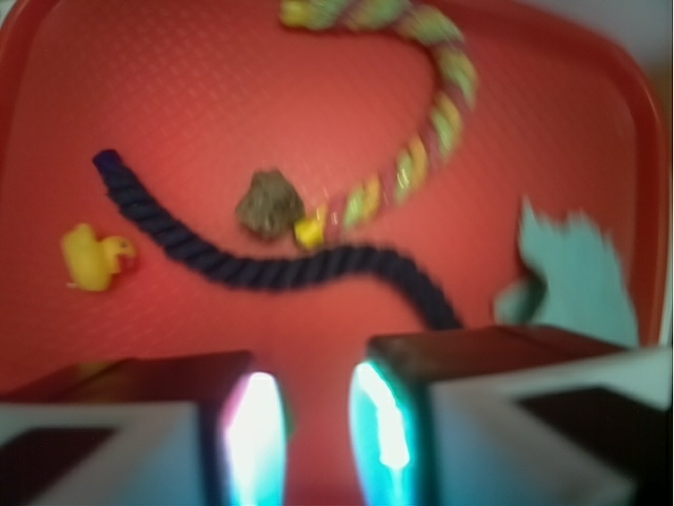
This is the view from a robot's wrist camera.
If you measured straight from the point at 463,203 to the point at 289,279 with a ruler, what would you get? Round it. 11 centimeters
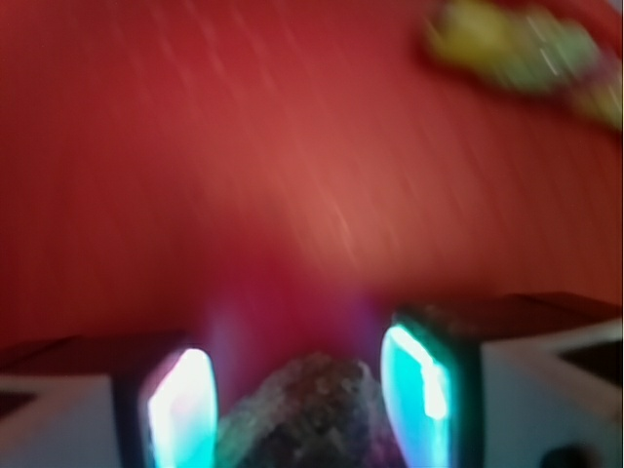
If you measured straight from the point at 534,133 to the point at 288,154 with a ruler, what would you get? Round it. 6 centimeters
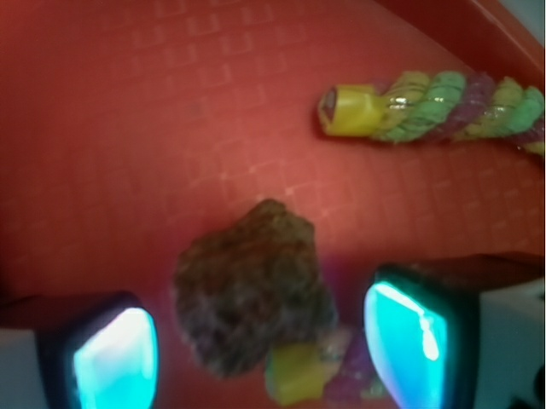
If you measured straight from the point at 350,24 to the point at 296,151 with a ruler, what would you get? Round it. 4 centimeters
